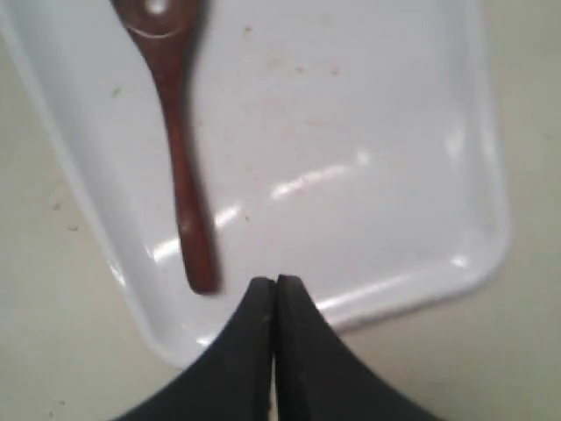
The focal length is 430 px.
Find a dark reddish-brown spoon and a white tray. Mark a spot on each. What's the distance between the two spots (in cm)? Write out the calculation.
Dark reddish-brown spoon: at (180, 166), depth ~ 20.7 cm
White tray: at (368, 131), depth ~ 20.8 cm
Difference in the image plane ~ 9.2 cm
Depth difference = 20.8 - 20.7 = 0.1 cm
Total distance = sqrt(difference in the image plane**2 + depth difference**2) = sqrt(9.2**2 + 0.1**2) = 9.2 cm
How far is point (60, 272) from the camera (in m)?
0.225
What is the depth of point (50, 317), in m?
0.232
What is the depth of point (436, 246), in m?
0.226
